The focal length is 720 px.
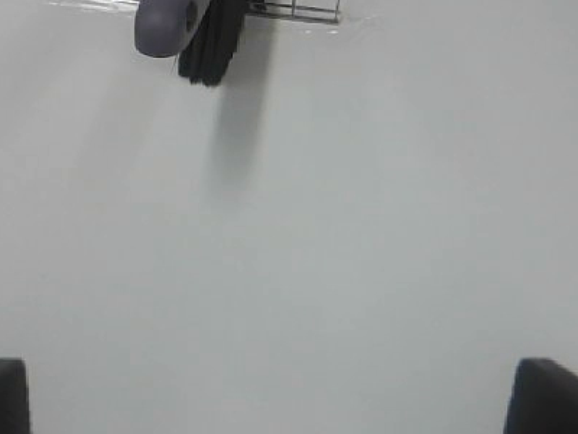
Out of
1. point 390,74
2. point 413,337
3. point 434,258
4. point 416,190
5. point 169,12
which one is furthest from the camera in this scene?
point 390,74

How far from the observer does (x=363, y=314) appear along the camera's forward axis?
1.350ft

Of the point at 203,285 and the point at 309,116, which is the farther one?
the point at 309,116

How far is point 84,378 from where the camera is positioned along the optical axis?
1.206ft

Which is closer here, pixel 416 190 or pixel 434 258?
pixel 434 258

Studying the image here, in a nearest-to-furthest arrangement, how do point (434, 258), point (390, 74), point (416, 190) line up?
point (434, 258)
point (416, 190)
point (390, 74)

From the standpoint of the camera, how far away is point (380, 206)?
1.540 feet

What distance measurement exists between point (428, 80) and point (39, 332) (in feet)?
1.126

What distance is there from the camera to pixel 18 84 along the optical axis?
0.511m

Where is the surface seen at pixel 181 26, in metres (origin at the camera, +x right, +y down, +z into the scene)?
(-0.054, -0.095, 0.361)

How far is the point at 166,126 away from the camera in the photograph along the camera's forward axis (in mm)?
499

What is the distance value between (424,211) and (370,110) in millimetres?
101

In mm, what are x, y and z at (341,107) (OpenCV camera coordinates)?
(38, -80, 530)

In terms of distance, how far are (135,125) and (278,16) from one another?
17.4 cm

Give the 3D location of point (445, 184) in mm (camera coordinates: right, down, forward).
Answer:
(105, -22, 489)

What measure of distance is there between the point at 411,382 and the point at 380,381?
0.053ft

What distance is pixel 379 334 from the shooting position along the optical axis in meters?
0.403

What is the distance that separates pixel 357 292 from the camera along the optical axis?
42.1 cm

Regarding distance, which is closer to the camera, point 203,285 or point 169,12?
point 169,12

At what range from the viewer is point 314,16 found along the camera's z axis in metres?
0.603

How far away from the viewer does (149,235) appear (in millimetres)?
433

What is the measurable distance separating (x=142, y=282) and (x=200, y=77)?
187mm

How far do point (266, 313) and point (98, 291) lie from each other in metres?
0.095
